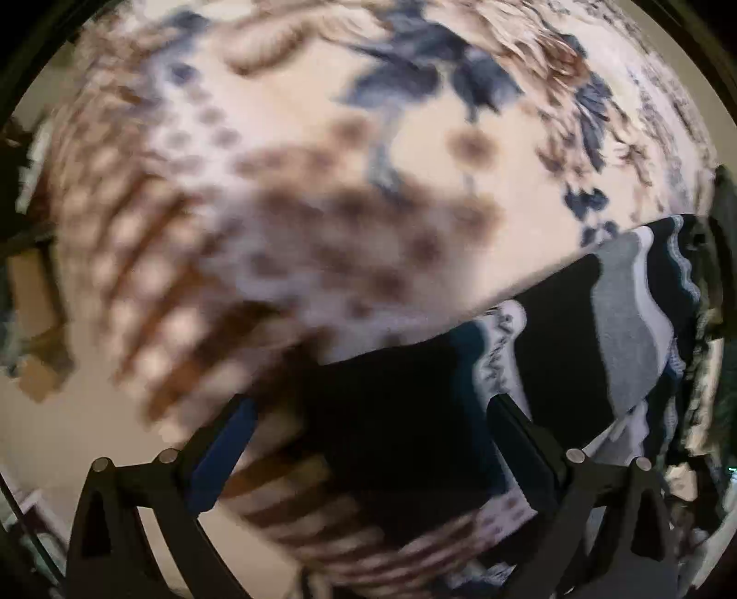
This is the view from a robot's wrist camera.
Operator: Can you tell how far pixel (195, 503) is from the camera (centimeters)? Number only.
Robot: 5.5
